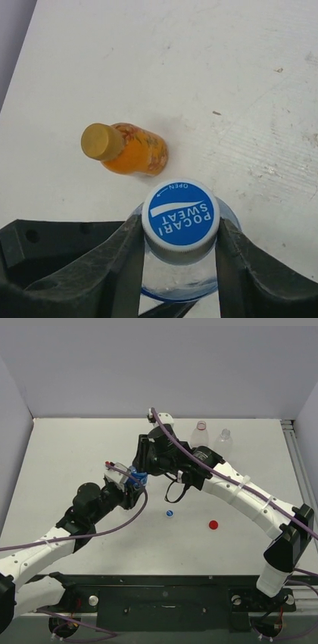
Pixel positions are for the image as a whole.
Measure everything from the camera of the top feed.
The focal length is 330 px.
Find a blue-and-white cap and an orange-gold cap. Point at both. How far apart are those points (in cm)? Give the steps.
Blue-and-white cap: pixel (180, 216), depth ≈ 12.3 cm
Orange-gold cap: pixel (97, 142), depth ≈ 35.5 cm
Difference in the image plane ≈ 10.9 cm
Depth difference = 35.5 - 12.3 = 23.2 cm
Total distance = √(difference in the image plane² + depth difference²) = √(10.9² + 23.2²) = 25.6 cm
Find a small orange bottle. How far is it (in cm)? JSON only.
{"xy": [133, 151], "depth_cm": 38.1}
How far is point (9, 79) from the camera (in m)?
0.60
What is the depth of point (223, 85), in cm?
43.0
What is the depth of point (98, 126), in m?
0.36
